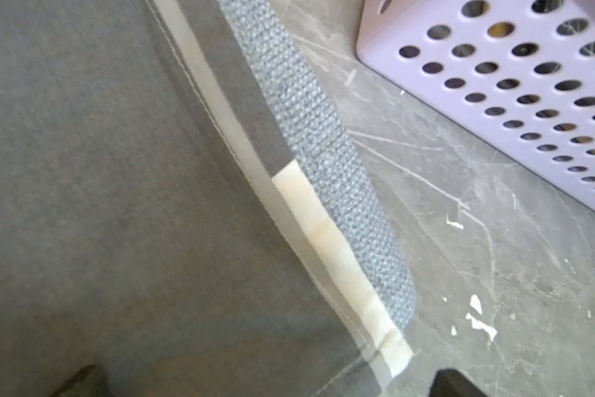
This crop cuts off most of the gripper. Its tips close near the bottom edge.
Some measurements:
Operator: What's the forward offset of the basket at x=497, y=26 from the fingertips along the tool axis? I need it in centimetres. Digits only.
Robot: 7.8
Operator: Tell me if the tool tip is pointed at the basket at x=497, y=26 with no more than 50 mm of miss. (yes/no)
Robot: No.
